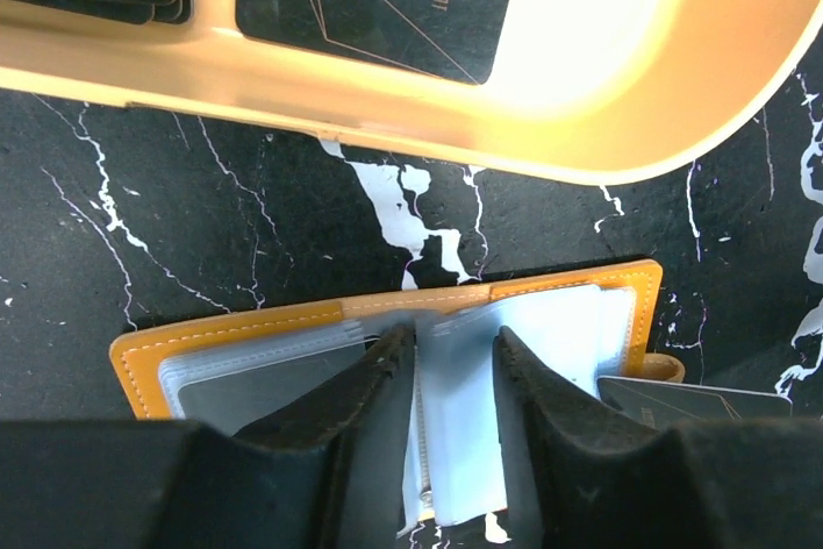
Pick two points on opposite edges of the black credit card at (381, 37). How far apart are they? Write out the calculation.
Real size ≈ 5.1 cm
Edges: (255, 37), (499, 37)
Size in pixels = 499 − 255 = 244 px
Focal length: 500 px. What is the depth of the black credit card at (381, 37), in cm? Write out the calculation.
Distance from the camera = focal length × real size ÷ size in pixels = 500 × 5.1 ÷ 244 = 10.5 cm
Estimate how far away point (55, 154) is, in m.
0.105
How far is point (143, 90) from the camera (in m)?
0.068
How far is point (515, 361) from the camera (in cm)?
10.9
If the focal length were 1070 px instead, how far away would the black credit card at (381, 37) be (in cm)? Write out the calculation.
Distance from the camera = focal length × real size ÷ size in pixels = 1070 × 5.1 ÷ 244 = 22.4 cm
